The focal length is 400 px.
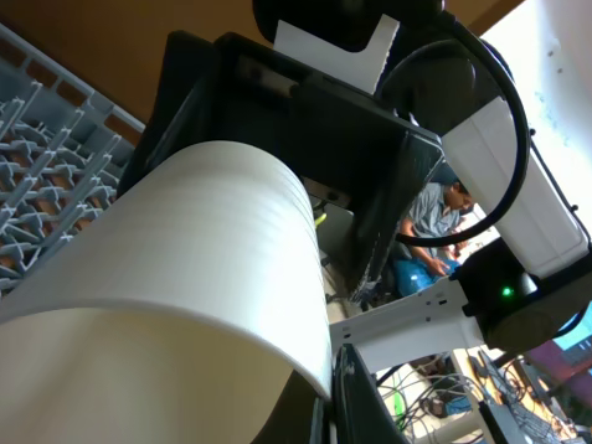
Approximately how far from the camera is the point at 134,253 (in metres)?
0.069

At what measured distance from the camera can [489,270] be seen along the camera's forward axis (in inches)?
14.87

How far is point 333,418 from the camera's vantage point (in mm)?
70

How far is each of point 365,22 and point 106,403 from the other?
16.0cm

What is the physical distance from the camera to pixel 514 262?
0.365 metres

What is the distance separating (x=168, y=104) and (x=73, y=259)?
0.295 feet

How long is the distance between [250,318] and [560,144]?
124.34 inches

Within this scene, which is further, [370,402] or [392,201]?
[392,201]

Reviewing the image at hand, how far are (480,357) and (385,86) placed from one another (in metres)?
1.585

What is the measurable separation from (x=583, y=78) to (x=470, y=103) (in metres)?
2.793

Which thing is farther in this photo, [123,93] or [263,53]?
[123,93]

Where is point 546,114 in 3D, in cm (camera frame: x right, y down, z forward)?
(163.5, -70.2, 247.2)

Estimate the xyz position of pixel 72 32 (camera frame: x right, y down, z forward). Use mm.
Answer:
(-316, -270, 602)

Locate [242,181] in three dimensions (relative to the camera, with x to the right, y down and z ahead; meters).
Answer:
(-0.013, -0.010, 0.103)

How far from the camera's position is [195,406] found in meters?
0.108

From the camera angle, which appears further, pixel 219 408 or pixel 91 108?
pixel 91 108

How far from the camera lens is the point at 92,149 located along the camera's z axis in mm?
640

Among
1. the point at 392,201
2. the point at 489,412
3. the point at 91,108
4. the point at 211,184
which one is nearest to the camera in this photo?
the point at 211,184

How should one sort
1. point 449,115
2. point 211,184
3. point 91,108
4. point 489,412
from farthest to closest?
point 489,412, point 91,108, point 449,115, point 211,184

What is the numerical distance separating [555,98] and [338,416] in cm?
298.0

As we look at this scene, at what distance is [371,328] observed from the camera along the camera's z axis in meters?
0.413

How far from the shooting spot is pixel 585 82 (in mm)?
2341

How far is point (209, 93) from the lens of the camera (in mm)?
174
